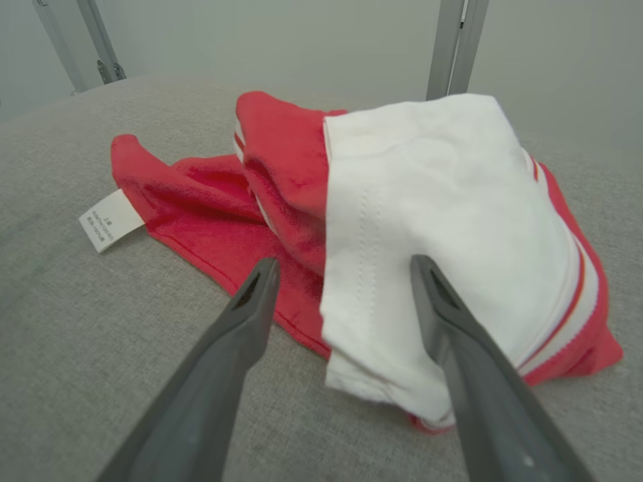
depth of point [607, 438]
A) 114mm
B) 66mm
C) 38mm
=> A)
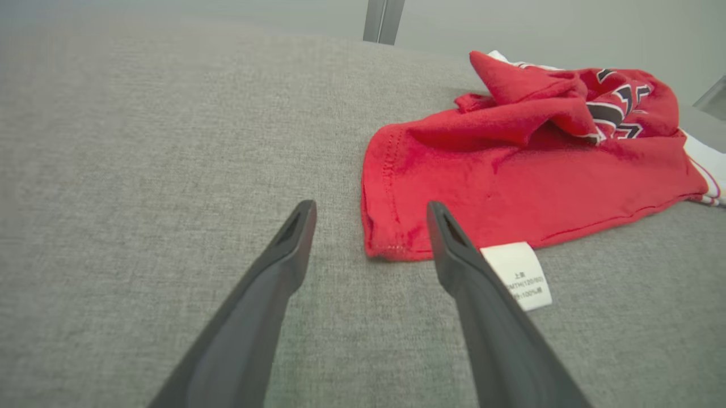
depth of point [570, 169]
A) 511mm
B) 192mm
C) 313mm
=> B)
